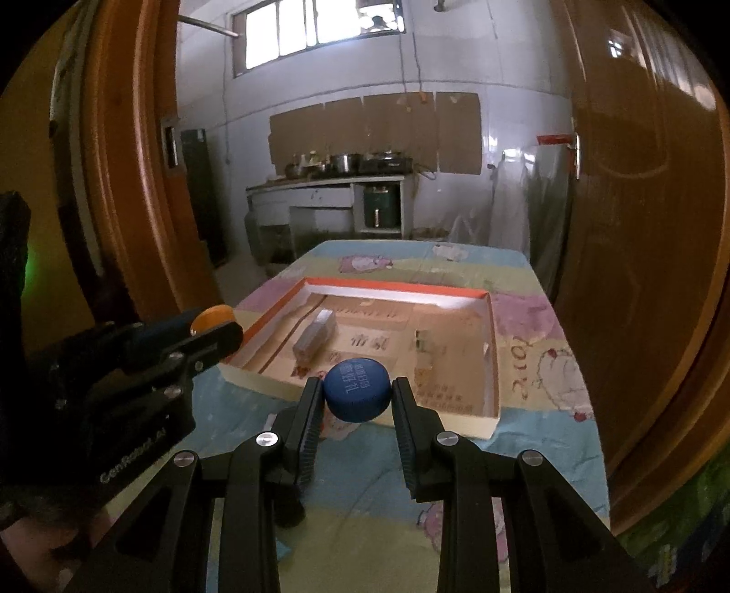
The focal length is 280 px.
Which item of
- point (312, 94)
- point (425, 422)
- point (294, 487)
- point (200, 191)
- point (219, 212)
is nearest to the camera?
point (294, 487)

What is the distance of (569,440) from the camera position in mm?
192

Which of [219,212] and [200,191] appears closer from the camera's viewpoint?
[200,191]

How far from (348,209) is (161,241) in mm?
1841

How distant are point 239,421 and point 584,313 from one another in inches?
38.32

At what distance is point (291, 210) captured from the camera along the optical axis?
1.918 m

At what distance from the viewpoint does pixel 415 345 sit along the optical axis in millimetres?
333

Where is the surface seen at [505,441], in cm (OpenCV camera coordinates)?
(13.0, 11.5, 21.0)

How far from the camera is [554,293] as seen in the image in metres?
1.062

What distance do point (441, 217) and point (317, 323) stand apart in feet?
6.430

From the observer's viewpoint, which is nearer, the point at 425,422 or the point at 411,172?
the point at 425,422

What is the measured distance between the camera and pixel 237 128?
7.055ft

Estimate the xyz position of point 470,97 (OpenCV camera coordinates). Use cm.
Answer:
(81.1, -157.8, 149.8)

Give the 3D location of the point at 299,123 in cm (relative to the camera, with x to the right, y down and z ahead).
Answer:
(-51.9, -162.9, 199.1)

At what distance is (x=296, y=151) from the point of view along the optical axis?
7.001ft

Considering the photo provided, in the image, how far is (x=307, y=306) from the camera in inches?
17.57

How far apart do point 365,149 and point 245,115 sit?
130.1cm

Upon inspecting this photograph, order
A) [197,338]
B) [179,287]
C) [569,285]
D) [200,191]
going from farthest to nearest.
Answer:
1. [200,191]
2. [569,285]
3. [179,287]
4. [197,338]

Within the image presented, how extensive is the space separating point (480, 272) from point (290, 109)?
7.753 ft

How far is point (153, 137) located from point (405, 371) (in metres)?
0.455

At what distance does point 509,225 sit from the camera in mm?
1276

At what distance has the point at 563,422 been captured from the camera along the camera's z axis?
211mm

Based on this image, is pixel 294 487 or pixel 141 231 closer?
pixel 294 487
